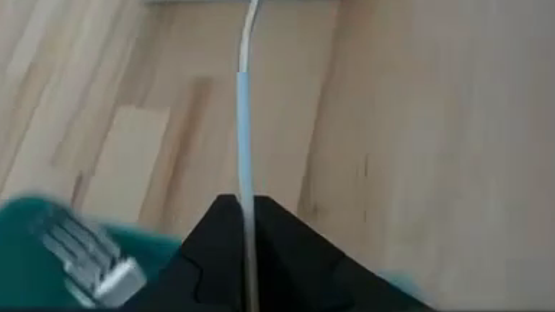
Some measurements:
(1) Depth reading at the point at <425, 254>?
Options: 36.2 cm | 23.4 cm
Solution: 23.4 cm
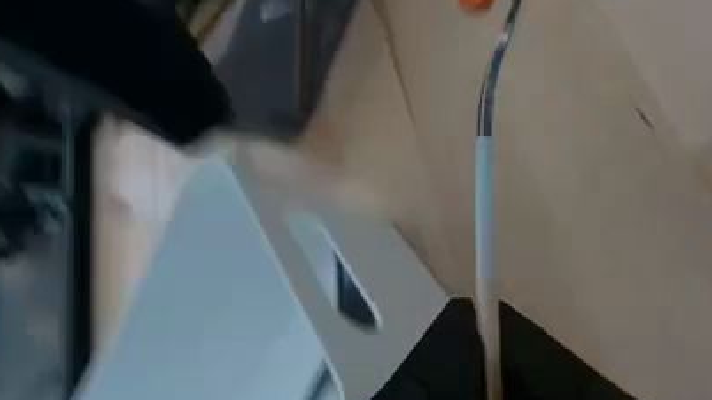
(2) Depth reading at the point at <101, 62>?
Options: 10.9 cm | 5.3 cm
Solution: 10.9 cm
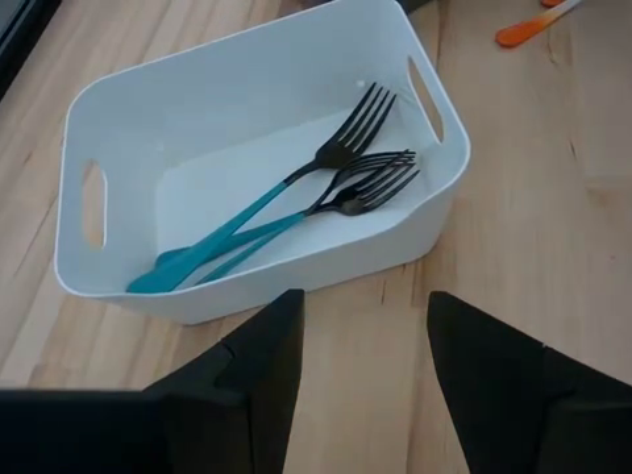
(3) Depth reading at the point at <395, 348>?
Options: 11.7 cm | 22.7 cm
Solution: 22.7 cm
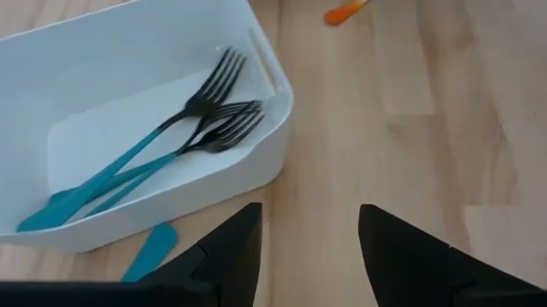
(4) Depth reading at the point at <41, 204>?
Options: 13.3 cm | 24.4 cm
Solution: 24.4 cm
